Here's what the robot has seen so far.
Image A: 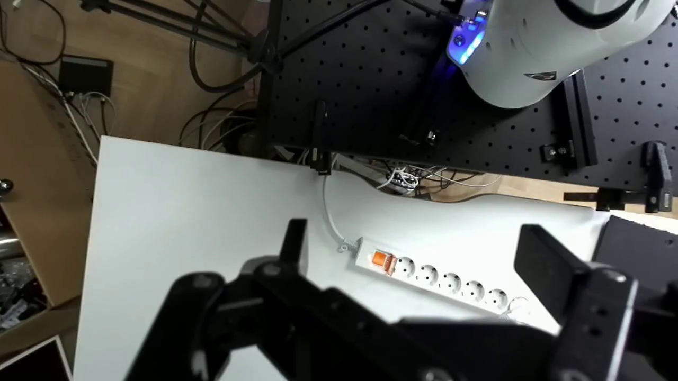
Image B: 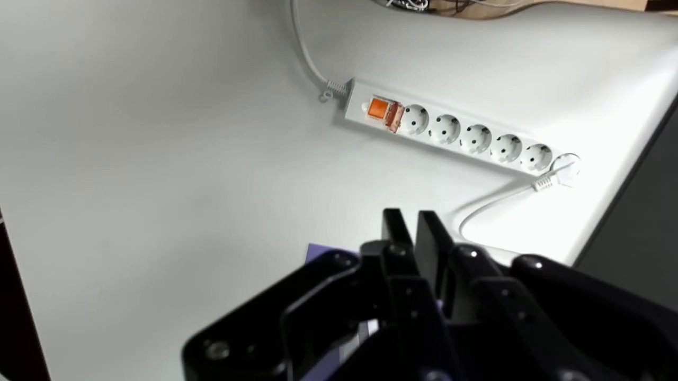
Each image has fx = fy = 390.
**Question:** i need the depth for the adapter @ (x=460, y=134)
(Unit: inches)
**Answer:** 19.3

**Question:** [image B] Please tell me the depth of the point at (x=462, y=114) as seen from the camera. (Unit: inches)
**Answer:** 20.1

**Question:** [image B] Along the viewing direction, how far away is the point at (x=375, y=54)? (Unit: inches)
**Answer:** 19.1

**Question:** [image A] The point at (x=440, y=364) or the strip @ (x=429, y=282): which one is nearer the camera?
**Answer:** point at (x=440, y=364)

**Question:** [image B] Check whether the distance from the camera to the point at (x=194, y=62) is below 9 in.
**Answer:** No

